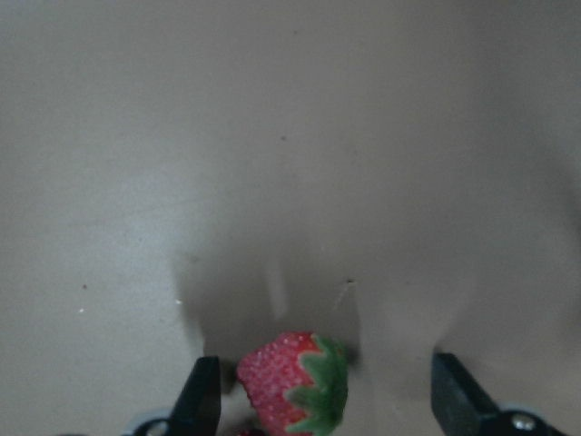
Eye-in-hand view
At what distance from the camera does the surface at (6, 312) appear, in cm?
14.3 centimeters.
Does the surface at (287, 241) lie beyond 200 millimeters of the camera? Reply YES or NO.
NO.
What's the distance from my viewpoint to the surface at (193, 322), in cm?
14.4 centimeters.
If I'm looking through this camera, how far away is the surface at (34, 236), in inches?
5.4 inches.
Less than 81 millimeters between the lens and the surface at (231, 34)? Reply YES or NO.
NO.
